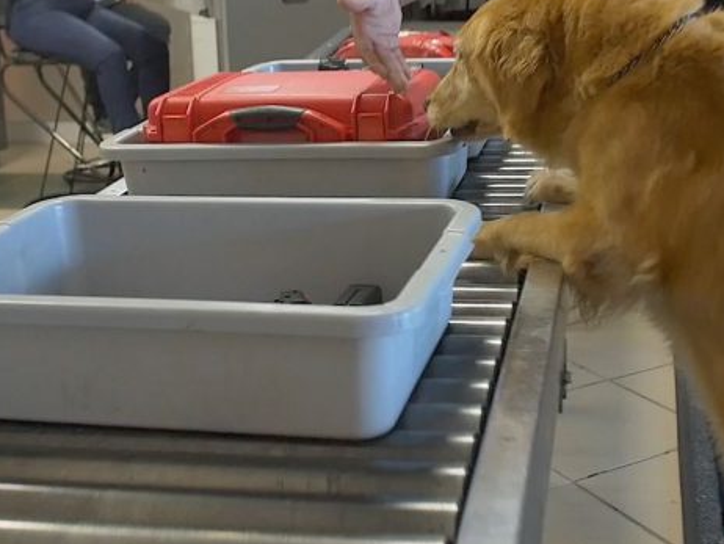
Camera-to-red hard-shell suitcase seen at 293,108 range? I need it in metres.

2.55

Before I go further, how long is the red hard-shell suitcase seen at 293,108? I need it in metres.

0.41

